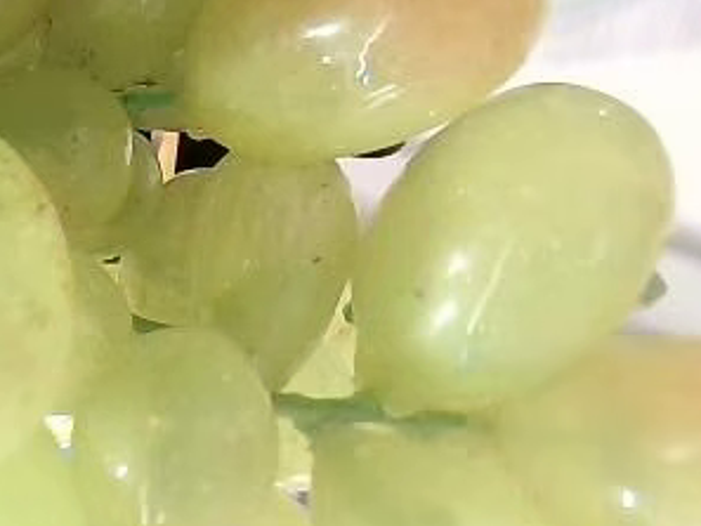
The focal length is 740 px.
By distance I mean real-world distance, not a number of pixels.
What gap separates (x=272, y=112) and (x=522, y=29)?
0.02 meters

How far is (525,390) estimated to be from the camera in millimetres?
63

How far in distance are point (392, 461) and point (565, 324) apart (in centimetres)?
1.8

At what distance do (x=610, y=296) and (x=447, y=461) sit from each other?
0.02m

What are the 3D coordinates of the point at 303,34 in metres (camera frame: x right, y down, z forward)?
(-0.004, -0.019, 0.060)

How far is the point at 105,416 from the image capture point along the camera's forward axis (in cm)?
6.9

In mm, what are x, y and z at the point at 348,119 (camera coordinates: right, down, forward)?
(0, -12, 63)

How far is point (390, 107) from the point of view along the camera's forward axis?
62 mm

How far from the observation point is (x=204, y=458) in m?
0.06

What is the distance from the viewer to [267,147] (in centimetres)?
6.9

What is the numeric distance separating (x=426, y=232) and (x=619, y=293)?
0.051ft

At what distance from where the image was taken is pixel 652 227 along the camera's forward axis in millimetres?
77

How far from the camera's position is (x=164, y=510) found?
0.207 ft

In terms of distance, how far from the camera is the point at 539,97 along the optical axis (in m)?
0.07

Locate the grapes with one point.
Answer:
(230, 288)
